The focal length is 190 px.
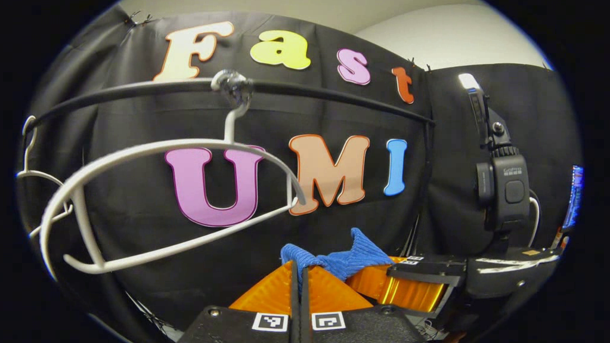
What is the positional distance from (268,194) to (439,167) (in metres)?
0.90

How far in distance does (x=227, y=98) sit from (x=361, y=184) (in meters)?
0.64

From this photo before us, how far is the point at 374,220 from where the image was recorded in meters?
0.76

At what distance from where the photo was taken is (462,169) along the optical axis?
0.75 meters

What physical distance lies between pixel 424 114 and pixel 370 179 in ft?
2.05

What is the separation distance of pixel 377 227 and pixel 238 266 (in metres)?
0.60

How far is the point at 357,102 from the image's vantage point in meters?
0.26

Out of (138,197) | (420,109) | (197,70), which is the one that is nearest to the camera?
(138,197)

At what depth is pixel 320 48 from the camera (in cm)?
63.1

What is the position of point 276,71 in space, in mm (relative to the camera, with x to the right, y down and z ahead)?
(-92, -386, 565)

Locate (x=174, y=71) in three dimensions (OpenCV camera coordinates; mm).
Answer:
(-420, -375, 431)

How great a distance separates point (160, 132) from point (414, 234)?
1356 millimetres

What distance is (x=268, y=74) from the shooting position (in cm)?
55.3

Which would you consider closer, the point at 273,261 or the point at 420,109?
the point at 273,261

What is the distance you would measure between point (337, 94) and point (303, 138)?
0.36 m

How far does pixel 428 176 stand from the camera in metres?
0.92

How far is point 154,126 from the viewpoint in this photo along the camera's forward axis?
1.396 ft

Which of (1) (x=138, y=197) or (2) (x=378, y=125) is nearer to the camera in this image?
(1) (x=138, y=197)

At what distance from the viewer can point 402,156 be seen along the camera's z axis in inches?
31.78

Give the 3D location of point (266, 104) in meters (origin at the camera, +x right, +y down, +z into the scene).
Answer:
(-0.119, -0.240, 0.554)

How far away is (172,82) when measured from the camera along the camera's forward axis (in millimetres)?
136

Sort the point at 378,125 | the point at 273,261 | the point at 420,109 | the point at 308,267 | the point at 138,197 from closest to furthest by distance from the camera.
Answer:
the point at 308,267
the point at 138,197
the point at 273,261
the point at 378,125
the point at 420,109
